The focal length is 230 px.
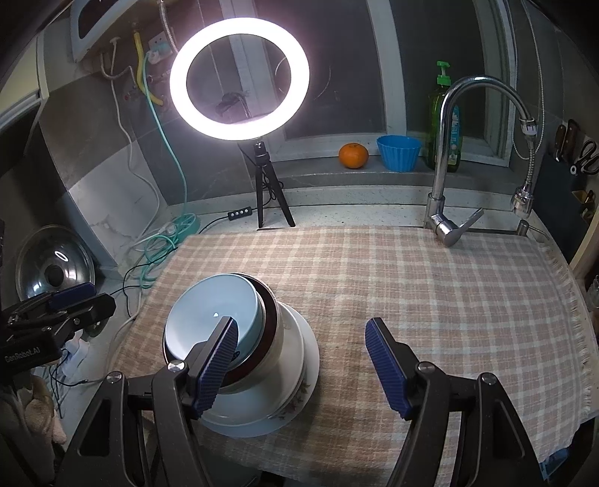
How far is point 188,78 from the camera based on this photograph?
289mm

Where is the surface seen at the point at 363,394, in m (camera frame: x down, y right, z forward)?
(0.163, 0.076, 0.240)

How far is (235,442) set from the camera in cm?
21.6

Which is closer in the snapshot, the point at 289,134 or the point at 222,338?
the point at 222,338

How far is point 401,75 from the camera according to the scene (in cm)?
40.7

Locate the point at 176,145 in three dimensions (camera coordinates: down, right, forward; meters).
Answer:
(-0.332, -0.360, 0.542)

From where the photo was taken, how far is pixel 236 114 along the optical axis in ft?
1.24

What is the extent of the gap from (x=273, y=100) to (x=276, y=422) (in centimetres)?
69.8

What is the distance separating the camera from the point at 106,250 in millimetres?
480

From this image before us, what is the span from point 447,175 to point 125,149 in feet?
2.99

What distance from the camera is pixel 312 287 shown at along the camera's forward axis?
0.37m

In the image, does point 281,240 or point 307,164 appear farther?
point 307,164

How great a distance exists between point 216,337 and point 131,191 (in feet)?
2.34

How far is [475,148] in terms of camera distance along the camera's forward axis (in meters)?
0.49

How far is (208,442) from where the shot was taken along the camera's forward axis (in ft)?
0.71

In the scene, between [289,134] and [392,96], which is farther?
[289,134]

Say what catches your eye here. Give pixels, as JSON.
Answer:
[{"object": "pot lid", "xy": [52, 262]}]

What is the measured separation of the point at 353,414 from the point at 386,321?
137mm
